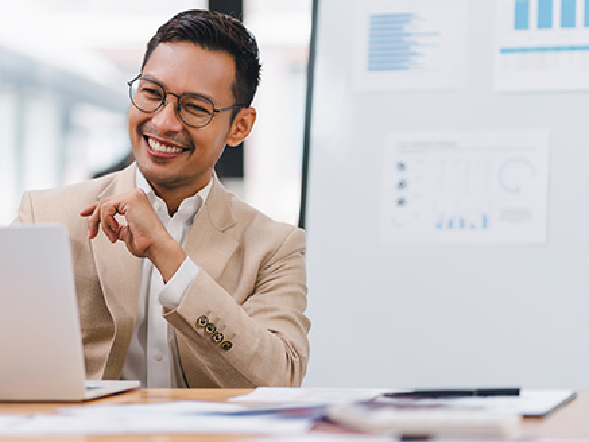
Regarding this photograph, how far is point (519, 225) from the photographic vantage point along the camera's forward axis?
105 inches

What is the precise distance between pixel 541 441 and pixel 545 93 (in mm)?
1787

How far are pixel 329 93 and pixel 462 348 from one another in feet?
2.60

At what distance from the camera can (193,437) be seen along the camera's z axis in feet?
3.53

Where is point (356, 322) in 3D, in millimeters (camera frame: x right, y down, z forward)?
(167, 274, 2739)

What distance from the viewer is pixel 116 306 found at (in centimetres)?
192

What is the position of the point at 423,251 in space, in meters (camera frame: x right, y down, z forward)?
(0.34, 0.08, 2.71)

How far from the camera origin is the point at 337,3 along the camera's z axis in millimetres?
2901

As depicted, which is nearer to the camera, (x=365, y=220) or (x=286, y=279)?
(x=286, y=279)

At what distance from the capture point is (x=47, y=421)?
1.21 m

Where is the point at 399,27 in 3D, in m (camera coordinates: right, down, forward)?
(0.29, -0.54, 2.83)

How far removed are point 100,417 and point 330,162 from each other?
1.68m

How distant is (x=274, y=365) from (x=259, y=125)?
199 cm

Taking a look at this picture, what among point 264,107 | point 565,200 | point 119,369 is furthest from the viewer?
point 264,107

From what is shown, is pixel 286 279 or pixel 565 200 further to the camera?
pixel 565 200

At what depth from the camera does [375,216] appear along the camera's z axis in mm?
2765

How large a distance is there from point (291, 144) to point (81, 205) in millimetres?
1775

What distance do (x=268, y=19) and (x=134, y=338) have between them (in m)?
2.01

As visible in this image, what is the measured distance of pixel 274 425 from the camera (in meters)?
1.15

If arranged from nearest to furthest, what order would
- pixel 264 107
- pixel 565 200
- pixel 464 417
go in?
pixel 464 417, pixel 565 200, pixel 264 107

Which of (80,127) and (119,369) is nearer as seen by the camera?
(119,369)

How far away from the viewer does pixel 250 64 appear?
2156 millimetres

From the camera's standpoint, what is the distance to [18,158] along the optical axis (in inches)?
166
